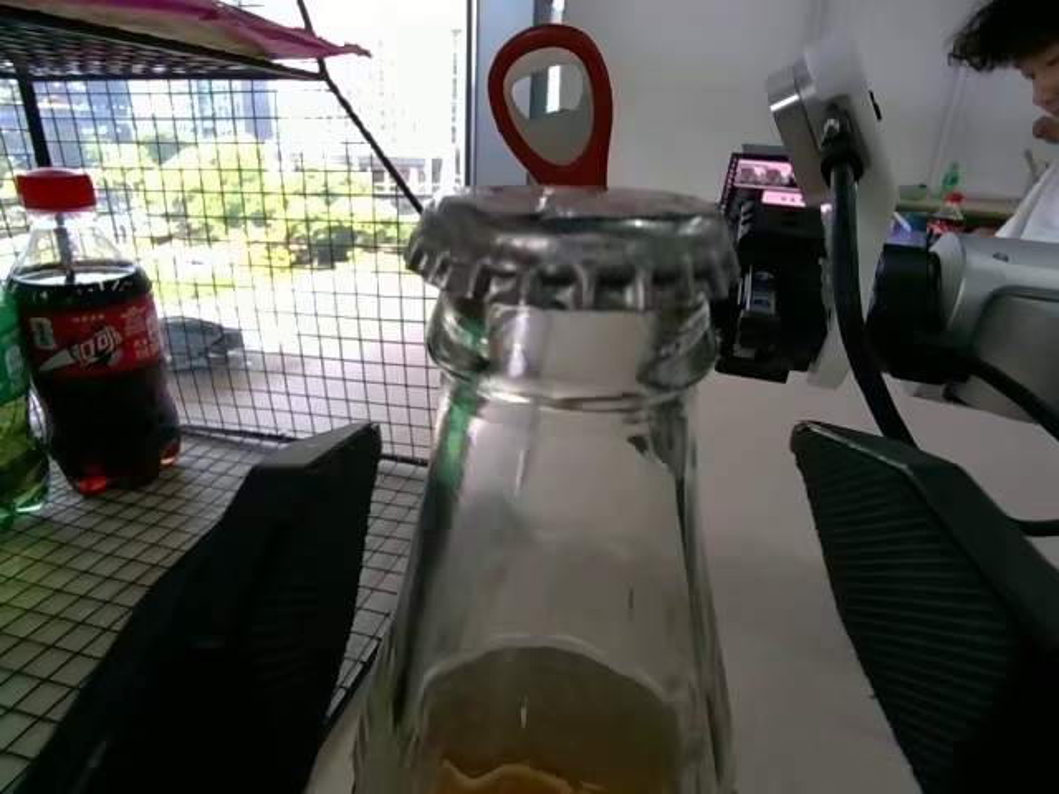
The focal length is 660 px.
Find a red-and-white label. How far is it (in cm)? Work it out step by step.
Position in the image: (108, 339)
Edges: (88, 311), (98, 374)
Span in the image = √((98 - 88)² + (374 - 311)²) = 64 px
Actual span ≈ 3.1 cm
Depth = focal length · actual span / span in the image = 660 · 3.1 / 64 = 32.0 cm
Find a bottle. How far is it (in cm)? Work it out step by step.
Position in the image: (83, 298)
Edges: (49, 169), (129, 484)
Span in the image = √((129 - 49)² + (484 - 169)²) = 325 px
Actual span ≈ 15.8 cm
Depth = focal length · actual span / span in the image = 660 · 15.8 / 325 = 32.1 cm
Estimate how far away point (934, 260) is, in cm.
23.7
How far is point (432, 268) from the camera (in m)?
0.080
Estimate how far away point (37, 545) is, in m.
0.298
